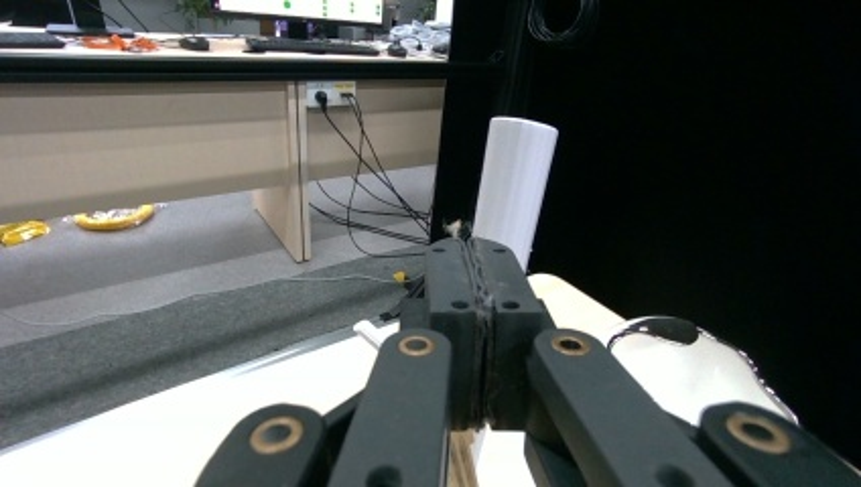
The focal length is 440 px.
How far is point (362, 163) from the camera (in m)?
1.578
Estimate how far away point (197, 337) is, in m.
1.311
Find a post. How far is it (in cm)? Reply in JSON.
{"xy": [516, 183], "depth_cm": 12.5}
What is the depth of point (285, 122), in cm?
138.7
